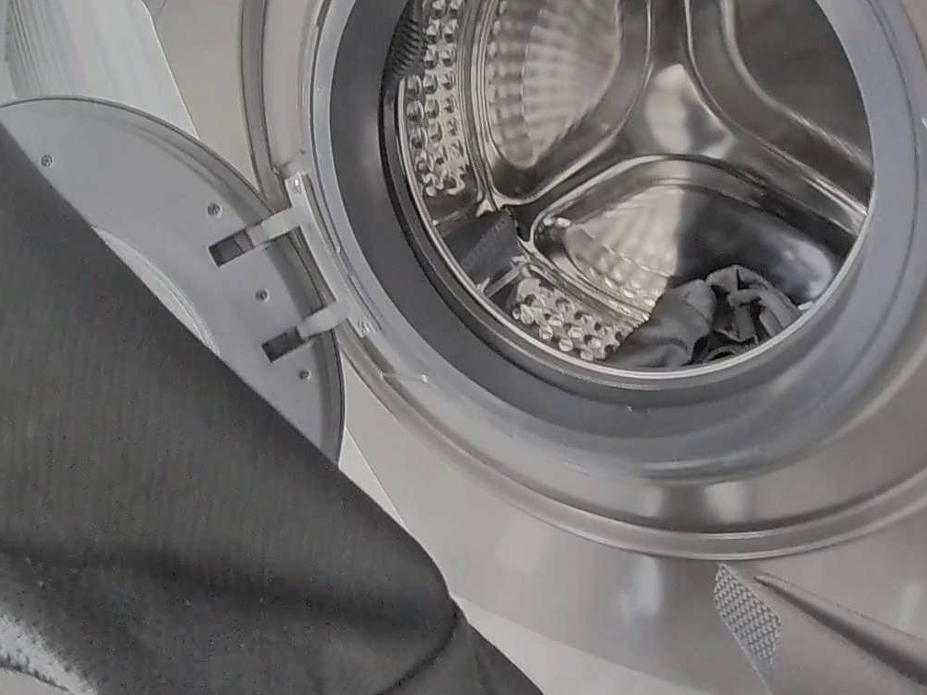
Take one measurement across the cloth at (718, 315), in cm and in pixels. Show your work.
Real size ≈ 15.9 cm
Edges: (611, 354), (780, 293)
Apparent size = √((780 − 611)² + (354 − 293)²) = 180 px
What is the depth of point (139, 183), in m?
0.266
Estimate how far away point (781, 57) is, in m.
0.336
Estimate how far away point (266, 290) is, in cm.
30.9
